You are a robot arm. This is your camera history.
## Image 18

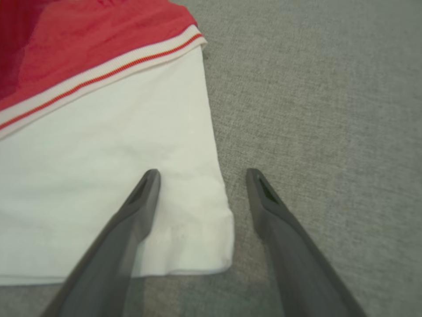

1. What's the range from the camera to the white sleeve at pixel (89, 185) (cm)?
9.0 cm
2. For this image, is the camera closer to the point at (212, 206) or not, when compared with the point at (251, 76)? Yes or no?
yes
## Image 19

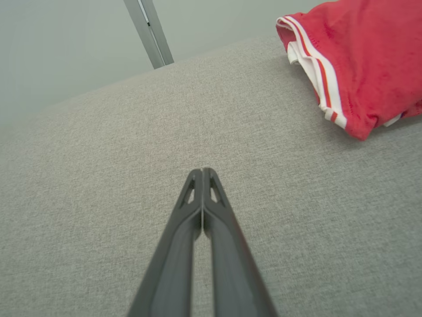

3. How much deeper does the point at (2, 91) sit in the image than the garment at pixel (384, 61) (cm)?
45.4 cm
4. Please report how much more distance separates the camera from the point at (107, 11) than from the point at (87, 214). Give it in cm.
35.1 cm
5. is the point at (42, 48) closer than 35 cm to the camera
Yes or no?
no
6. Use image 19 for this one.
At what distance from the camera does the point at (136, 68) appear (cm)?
64.9 cm
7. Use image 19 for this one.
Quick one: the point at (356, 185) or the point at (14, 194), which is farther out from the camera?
the point at (14, 194)
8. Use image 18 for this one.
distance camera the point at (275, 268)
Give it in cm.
7.5 cm
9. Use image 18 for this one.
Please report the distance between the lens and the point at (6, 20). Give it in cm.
10.4 cm
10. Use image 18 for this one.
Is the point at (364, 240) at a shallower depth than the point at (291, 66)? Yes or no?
yes
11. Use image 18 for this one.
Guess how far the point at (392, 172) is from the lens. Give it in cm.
9.8 cm
